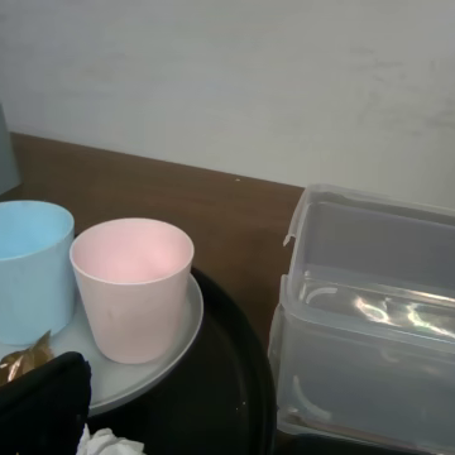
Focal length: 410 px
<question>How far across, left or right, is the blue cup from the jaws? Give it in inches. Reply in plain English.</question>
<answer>For the fingers to line up with the blue cup, the hand should shift 7.9 inches to the left.</answer>
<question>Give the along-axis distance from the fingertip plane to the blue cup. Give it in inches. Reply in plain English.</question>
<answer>The forward offset of the blue cup from the gripper's fingertips along the tool axis is 7.4 inches.</answer>
